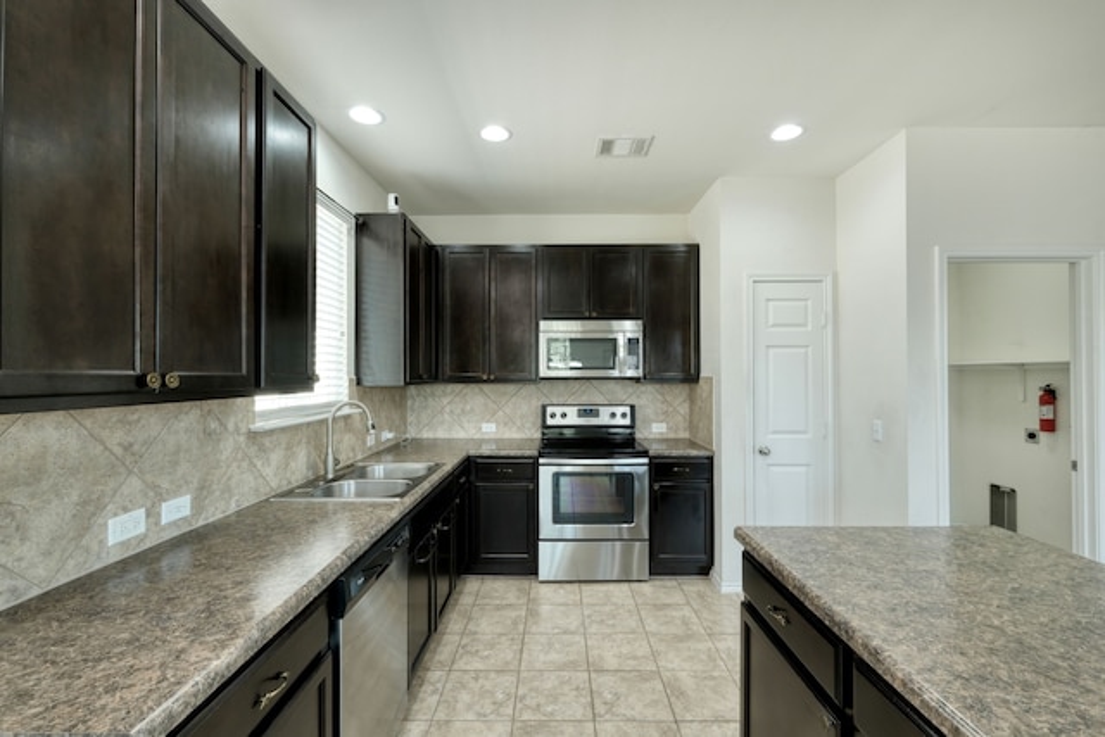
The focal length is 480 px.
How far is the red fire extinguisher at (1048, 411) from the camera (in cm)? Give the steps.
Opposite edges: (1047, 384), (1047, 433)
True span ≈ 33.8 cm
Apparent span = 433 - 384 = 49 px
Distance = focal length · true span / apparent span = 480 · 33.8 / 49 = 331.1 cm
